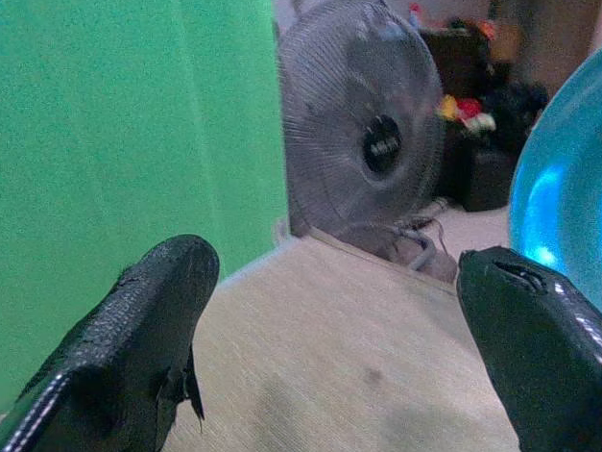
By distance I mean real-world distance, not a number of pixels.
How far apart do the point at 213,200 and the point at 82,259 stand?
4.42 inches

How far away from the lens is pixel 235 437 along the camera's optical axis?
0.231 meters

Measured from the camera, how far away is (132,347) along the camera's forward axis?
62 mm

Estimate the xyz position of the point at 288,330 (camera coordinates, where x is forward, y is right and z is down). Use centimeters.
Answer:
(30.5, -1.0, 8.1)

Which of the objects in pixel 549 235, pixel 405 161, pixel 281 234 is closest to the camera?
pixel 549 235

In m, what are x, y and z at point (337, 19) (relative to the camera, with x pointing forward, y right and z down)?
(0.592, 0.055, -0.311)

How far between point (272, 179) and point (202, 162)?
87 millimetres

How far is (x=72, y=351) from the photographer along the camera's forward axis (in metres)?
0.058

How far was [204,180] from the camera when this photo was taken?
0.327 meters

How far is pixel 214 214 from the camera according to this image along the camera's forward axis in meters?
0.344

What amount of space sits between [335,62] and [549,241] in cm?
46.1

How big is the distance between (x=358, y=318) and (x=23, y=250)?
0.759 feet

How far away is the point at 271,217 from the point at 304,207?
22.4cm

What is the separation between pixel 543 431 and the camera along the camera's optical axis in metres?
0.070

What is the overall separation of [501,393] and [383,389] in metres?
0.176

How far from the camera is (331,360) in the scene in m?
0.273

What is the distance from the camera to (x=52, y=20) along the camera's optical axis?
22.0 centimetres

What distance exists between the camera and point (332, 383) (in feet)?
0.841

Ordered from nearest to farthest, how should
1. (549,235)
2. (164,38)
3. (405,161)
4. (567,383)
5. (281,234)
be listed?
(567,383) → (549,235) → (164,38) → (281,234) → (405,161)

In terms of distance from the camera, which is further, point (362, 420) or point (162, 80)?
point (162, 80)

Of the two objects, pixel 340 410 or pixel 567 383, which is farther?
pixel 340 410

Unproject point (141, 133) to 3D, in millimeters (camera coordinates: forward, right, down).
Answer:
(275, -111, -65)
